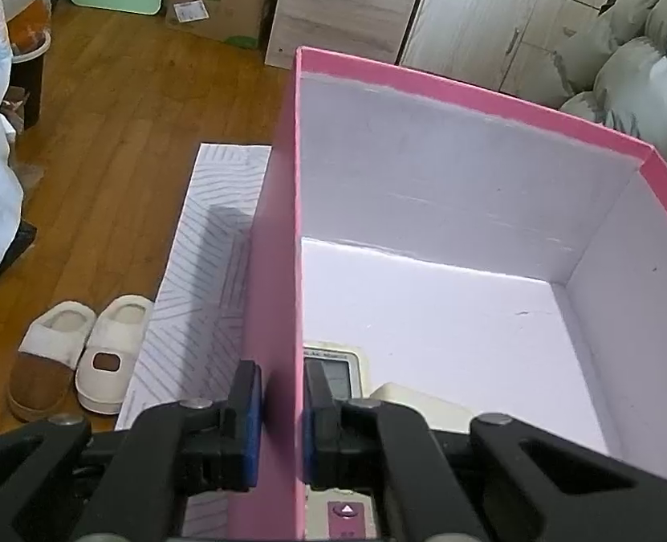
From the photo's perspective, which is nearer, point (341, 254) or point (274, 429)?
point (274, 429)

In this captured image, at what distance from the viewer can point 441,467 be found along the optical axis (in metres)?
0.080

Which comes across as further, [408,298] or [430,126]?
[408,298]

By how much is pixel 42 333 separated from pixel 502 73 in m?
1.715

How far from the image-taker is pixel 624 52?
104.1 centimetres

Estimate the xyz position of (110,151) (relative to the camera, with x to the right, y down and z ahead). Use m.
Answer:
(-0.579, -0.310, 1.464)

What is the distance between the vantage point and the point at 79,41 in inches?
72.29

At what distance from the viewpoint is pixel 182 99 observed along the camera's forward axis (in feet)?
5.673

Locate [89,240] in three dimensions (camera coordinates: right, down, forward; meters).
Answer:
(-0.530, -0.063, 1.230)

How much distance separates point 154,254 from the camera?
4.146ft

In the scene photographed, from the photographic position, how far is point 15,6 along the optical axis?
3.897ft

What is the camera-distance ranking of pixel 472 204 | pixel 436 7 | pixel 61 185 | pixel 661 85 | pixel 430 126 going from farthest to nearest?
pixel 436 7 → pixel 61 185 → pixel 661 85 → pixel 472 204 → pixel 430 126

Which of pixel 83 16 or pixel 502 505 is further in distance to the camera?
pixel 83 16

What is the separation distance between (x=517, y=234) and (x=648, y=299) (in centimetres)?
8.5

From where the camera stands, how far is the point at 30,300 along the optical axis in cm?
106.8

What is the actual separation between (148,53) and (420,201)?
72.64 inches

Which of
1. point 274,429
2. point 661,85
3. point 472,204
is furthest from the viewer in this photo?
point 661,85

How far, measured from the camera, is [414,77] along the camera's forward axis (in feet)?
0.858

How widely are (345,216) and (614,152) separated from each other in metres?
0.151

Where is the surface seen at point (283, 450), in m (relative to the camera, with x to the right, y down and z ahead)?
(-0.010, 0.038, 0.123)

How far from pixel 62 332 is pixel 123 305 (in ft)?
0.425

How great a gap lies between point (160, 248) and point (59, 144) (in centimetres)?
46.5

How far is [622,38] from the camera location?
1140 millimetres
